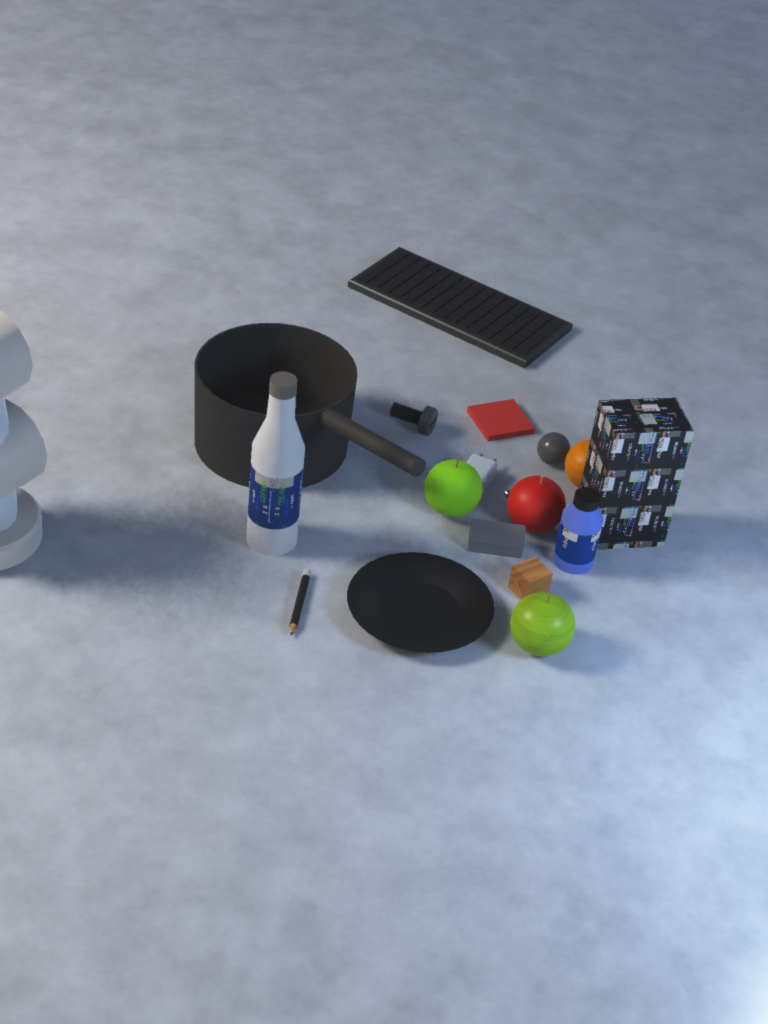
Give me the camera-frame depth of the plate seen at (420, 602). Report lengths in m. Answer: It's 1.98 metres away.
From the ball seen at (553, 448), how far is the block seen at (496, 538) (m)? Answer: Best guess: 0.19 metres.
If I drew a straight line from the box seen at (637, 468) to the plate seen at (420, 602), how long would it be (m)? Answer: ~0.30 metres
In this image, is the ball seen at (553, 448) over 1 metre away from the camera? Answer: Yes
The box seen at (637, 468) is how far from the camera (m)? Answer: It's roughly 2.02 metres from the lens.
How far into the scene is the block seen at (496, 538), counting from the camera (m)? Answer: The depth is 2.05 metres.
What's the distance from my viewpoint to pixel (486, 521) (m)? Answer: 2.07 metres from the camera.
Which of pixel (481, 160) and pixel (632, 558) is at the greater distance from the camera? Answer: Pixel (481, 160) is further away.
